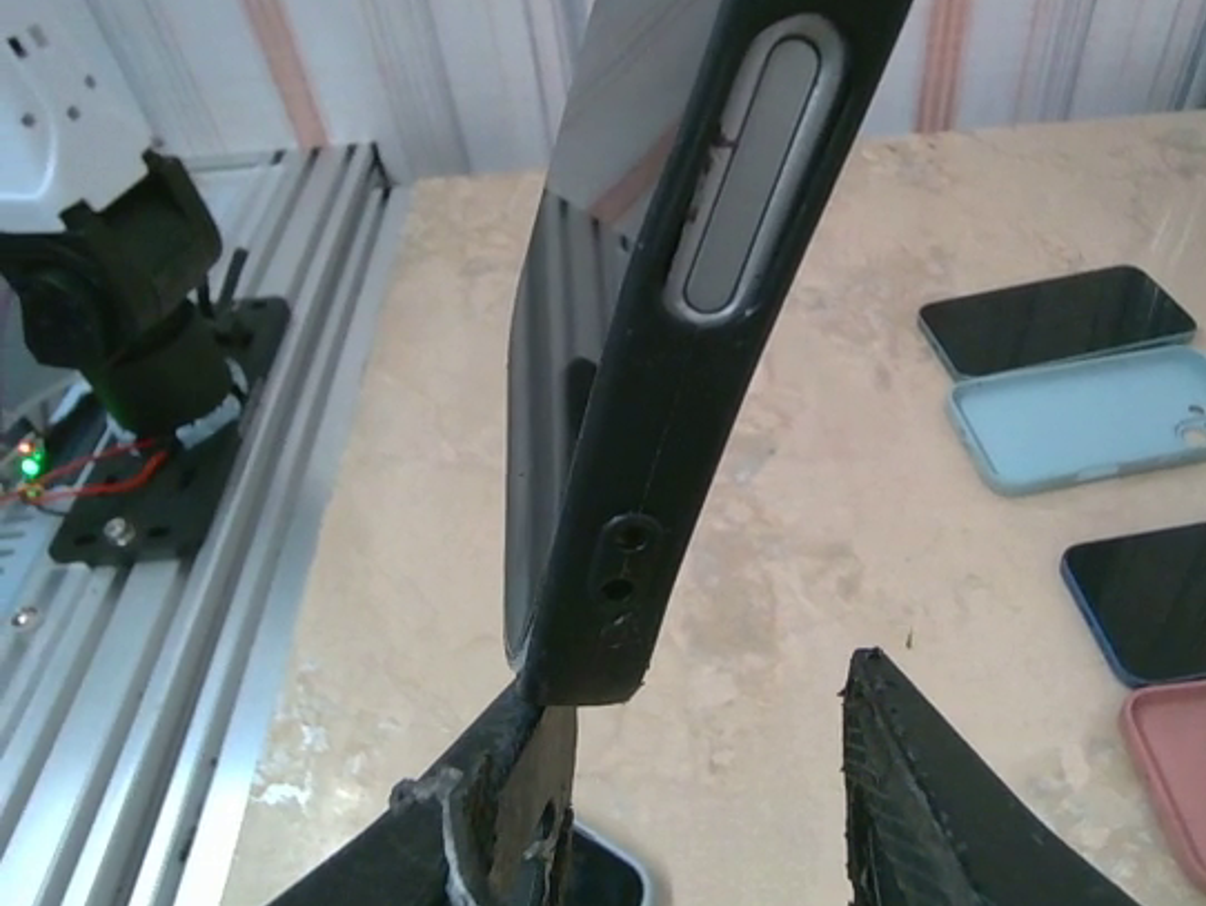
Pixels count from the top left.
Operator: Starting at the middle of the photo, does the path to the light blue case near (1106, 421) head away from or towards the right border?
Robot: towards
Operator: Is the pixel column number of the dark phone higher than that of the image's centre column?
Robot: yes
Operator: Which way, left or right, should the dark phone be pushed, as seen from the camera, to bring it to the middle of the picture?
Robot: left
